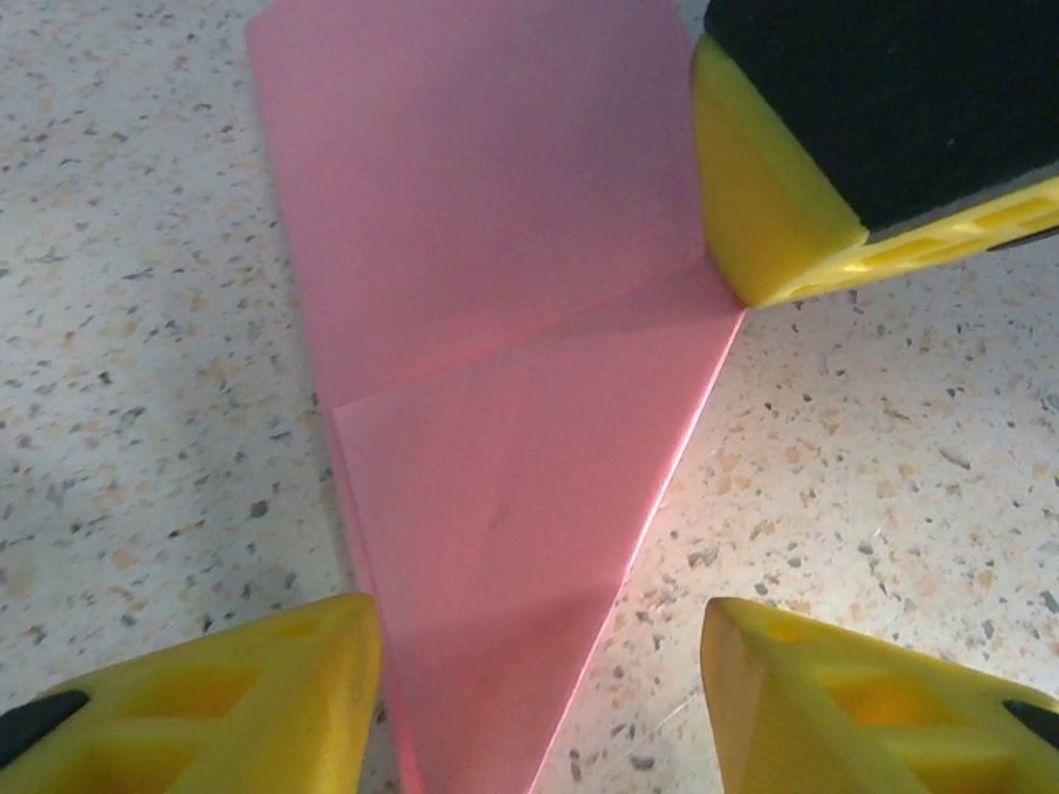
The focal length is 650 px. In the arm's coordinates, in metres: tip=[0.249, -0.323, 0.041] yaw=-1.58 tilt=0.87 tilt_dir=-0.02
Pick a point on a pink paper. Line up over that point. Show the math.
Pink paper: pixel (520, 315)
Going straight down, the gripper lands at: (537, 640)
Gap right in the image ≈ -0.004 m
Gap up in the image ≈ 0.067 m
Image right, in the arm's axes = (cos(yaw), sin(yaw)) = (cos(-1.58), sin(-1.58)) = (-0.009, -1.000)
Image up, in the arm's axes = (-sin(yaw), cos(yaw)) = (1.000, -0.009)
Move = gap right × image right + gap up × image up = -0.004 × (-0.009, -1.000) + 0.067 × (1.000, -0.009) = (0.067, 0.003) m
Goal = tip + move = (0.249, -0.323) + (0.067, 0.003) = (0.316, -0.320) m
Distance to move = √(0.067² + 0.003²) = 0.067 m
Already lined up (within 0.02 m)? 0.067 ≥ 0.02, so no
